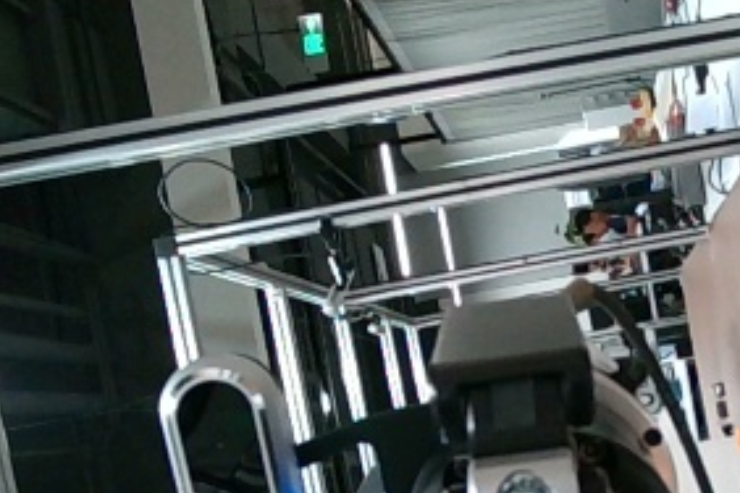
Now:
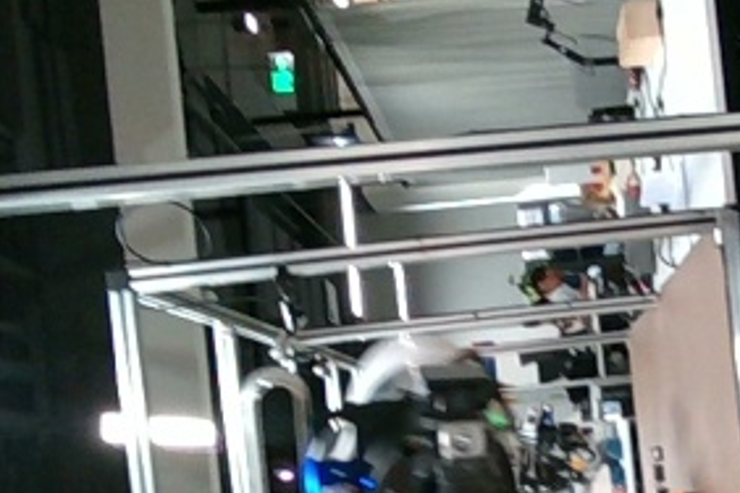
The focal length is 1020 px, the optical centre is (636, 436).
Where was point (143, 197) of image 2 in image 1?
[181, 149]
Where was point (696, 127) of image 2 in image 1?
out of view
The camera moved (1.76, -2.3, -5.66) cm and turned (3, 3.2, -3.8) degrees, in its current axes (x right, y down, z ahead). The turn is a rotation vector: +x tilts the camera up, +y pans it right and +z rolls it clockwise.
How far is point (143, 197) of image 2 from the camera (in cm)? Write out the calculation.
Same point in image 1: (181, 149)
Lens distortion: small
Without the rotation = (181, 149) rotated by (-3, -3.2, 3.8) degrees = (137, 167)
Parallax in y = 167 - 197 = -30 px
Pixels from centre = 167 - 436 = -269 px
Depth = (focal length * move down - pixels from centre * move ahead) / parallax = (1020 * (-2.3) - (-269) * (-5.66)) / (-30) = (-2346 - 1522.54) / (-30) = -3868.54 / (-30) = 129.0 cm
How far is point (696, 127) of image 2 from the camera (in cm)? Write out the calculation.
Same point in image 1: out of view, so can't triangulate
Estimated depth ≈ 135.0 cm
